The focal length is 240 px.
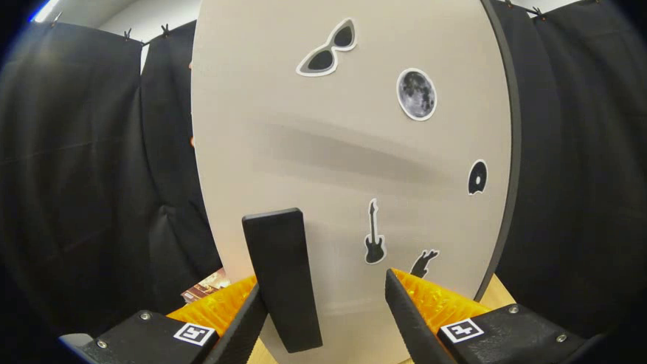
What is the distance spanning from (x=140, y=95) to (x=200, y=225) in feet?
2.225

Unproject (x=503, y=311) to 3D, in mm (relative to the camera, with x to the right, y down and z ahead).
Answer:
(74, 64, 64)

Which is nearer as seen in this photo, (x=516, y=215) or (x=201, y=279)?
(x=516, y=215)

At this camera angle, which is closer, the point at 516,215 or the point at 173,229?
the point at 516,215

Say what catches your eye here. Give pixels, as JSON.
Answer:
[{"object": "shoe cabinet door", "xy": [354, 144]}]

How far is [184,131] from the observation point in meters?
0.749

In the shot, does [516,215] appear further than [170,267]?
No

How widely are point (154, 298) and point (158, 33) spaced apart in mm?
1352

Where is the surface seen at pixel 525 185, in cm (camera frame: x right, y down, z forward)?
(67.8, 2.1, 60.3)

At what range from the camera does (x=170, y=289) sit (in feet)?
2.472

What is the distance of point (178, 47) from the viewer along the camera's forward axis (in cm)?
71.0

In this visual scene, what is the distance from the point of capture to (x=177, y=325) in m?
0.068

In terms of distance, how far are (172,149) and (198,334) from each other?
907 mm

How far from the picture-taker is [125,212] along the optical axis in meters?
0.673

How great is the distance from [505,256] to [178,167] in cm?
127.6

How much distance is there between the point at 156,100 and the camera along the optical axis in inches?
29.20

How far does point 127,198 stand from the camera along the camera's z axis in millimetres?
689

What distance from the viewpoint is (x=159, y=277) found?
2.413ft
